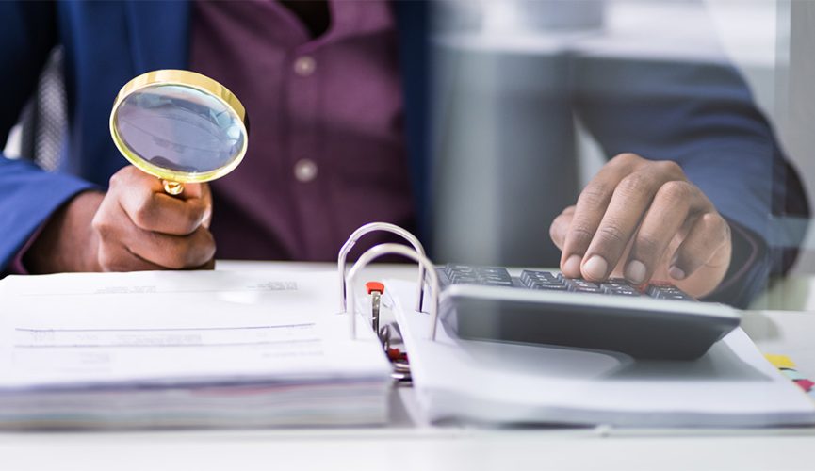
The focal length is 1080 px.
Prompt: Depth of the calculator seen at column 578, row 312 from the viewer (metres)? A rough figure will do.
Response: Approx. 0.55 m.

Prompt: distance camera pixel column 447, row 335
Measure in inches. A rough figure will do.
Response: Approx. 23 in.

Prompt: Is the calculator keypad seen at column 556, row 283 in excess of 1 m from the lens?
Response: No.

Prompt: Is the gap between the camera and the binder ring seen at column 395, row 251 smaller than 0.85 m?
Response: Yes.

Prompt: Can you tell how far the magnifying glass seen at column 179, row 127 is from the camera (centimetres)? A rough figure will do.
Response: Approx. 65 cm.

